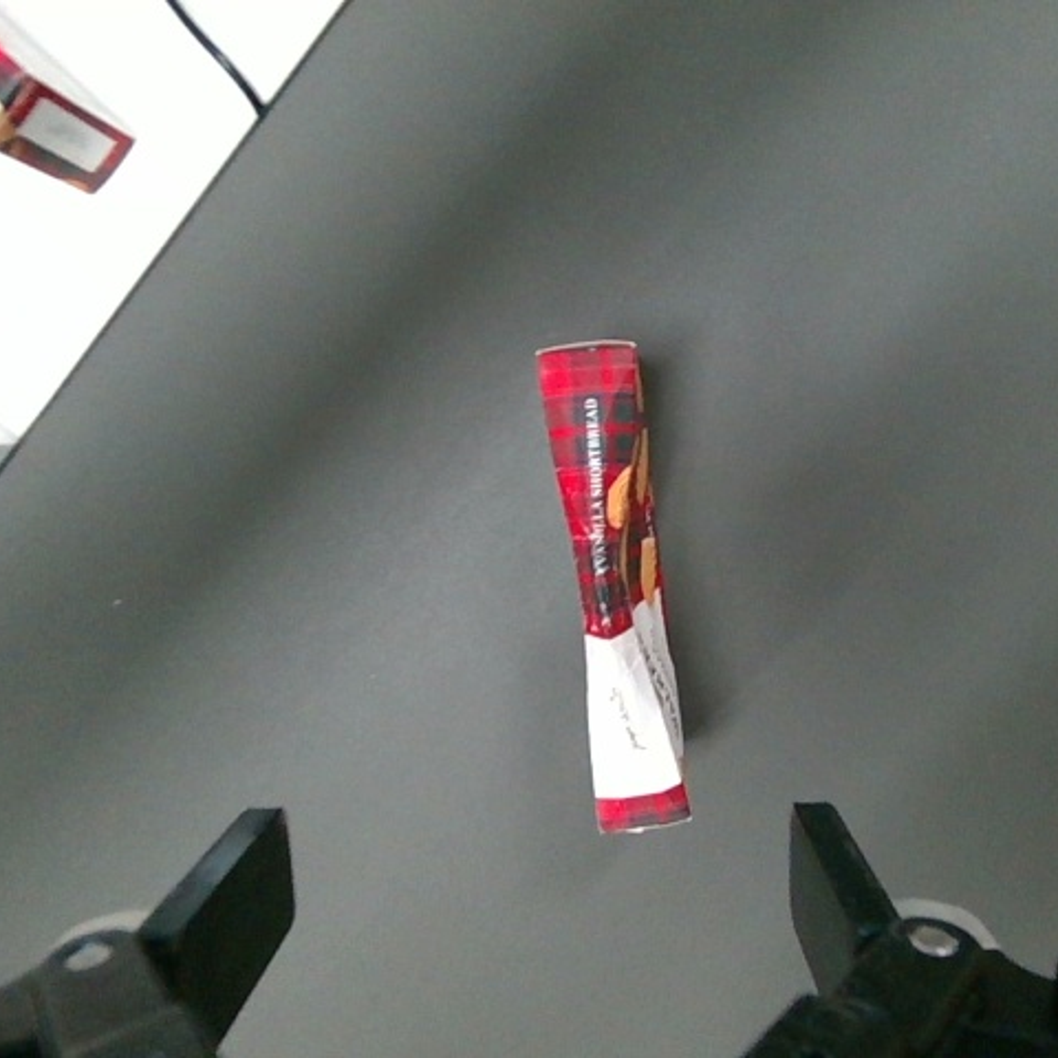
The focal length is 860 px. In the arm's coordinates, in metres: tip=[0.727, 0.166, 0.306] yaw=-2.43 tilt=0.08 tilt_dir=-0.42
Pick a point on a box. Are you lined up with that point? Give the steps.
Box: at (618, 587)
Where the gripper would land: (581, 619)
Gap right in the picture ≈ 0.016 m
Gap up in the picture ≈ 0.014 m
Picture right, in the arm's axes = (cos(yaw), sin(yaw)) = (cos(-2.43), sin(-2.43)) = (-0.757, -0.653)
Picture up, in the arm's axes = (-sin(yaw), cos(yaw)) = (0.653, -0.757)
Move = gap right × picture right + gap up × picture up = 0.016 × (-0.757, -0.653) + 0.014 × (0.653, -0.757) = (-0.003, -0.021) m
Goal = tip + move = (0.727, 0.166) + (-0.003, -0.021) = (0.724, 0.145) m
Distance to move = √((-0.003)² + (-0.021)²) = 0.021 m
Lined up (within 0.02 m)? 0.021 ≥ 0.02, so no
